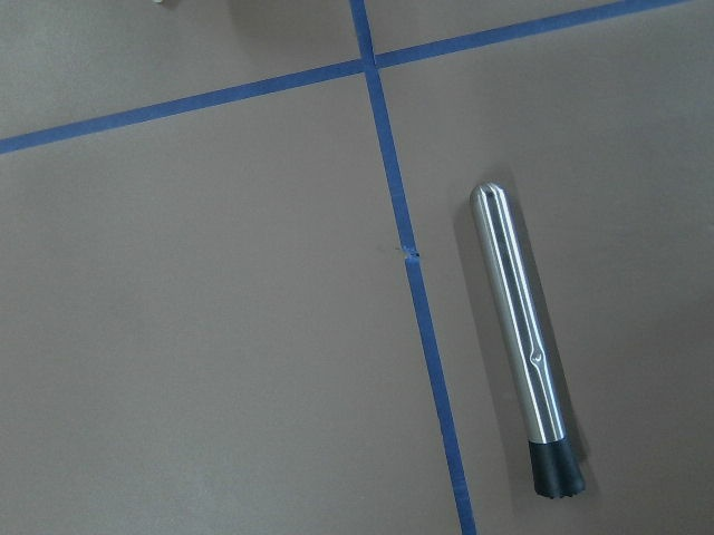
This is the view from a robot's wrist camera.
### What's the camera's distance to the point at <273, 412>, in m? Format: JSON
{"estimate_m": 0.362}

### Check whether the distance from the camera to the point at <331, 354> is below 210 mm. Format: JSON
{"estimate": false}

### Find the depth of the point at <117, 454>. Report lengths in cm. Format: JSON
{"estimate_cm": 36.5}

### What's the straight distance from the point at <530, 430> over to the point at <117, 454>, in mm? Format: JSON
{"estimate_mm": 285}

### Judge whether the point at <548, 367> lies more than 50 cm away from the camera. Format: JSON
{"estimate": false}

